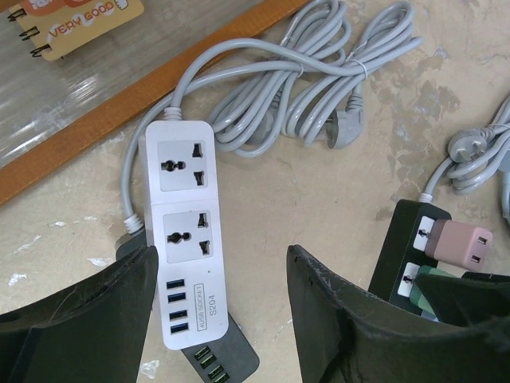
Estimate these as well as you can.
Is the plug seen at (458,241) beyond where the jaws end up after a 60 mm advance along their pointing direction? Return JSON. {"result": true}
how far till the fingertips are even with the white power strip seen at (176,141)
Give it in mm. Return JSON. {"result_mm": 102}
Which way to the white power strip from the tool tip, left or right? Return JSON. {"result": "left"}
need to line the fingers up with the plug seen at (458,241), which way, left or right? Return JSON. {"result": "right"}
